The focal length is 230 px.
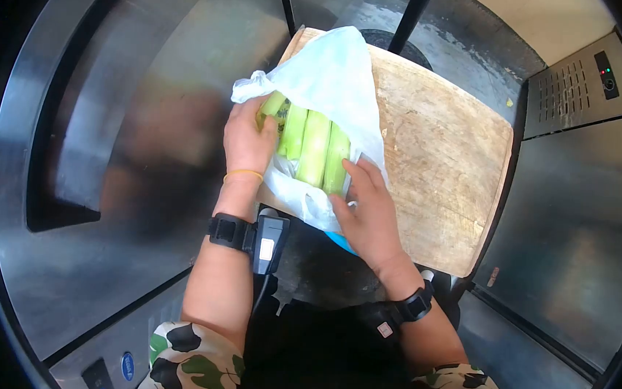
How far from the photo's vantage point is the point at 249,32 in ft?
1.067

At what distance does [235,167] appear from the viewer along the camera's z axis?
263mm

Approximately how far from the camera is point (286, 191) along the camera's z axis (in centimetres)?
30.9

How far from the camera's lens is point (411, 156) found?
13.46 inches

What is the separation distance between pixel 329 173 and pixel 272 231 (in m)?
0.126

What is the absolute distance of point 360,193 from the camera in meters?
0.260

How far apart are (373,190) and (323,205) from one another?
78 millimetres

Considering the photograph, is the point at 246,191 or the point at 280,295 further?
the point at 280,295

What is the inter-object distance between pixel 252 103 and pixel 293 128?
0.075m

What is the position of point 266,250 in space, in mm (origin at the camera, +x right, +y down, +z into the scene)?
(-49, 62, 241)

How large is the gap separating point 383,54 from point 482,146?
253 millimetres

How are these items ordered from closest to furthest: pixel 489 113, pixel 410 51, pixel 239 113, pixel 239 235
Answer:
pixel 239 235, pixel 239 113, pixel 489 113, pixel 410 51

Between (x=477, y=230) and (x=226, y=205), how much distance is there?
424 millimetres

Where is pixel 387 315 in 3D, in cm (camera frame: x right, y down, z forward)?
(9.1, 14.7, 23.3)

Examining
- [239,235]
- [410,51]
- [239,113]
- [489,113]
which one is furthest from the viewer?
[410,51]

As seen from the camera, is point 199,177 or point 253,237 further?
point 199,177

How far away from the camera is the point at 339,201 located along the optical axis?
0.283 metres

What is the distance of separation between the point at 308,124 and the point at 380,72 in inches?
6.55

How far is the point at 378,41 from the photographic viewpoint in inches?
25.78

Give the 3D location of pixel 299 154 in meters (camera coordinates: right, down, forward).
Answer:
(-0.017, -0.059, 0.325)

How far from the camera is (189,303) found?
0.195 meters

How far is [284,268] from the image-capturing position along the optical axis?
2.315ft
